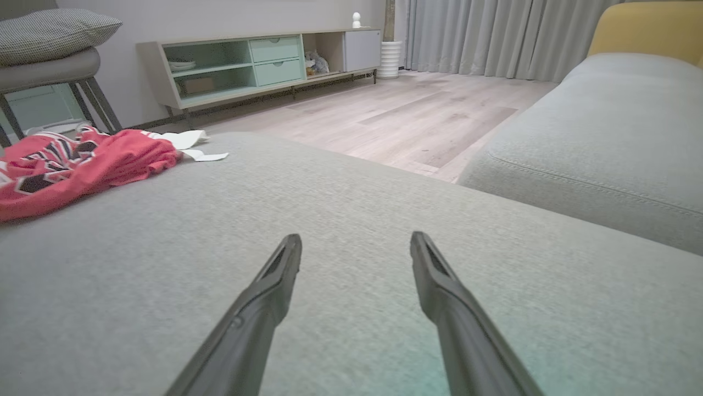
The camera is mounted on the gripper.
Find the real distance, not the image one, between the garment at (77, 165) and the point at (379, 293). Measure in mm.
~376 millimetres.

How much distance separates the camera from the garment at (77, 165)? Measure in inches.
~11.8 inches.

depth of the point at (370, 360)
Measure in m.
~0.129 metres.

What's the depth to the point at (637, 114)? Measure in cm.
~49.6 centimetres.

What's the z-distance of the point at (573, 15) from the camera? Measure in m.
~2.391 metres.

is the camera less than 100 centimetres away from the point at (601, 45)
No.

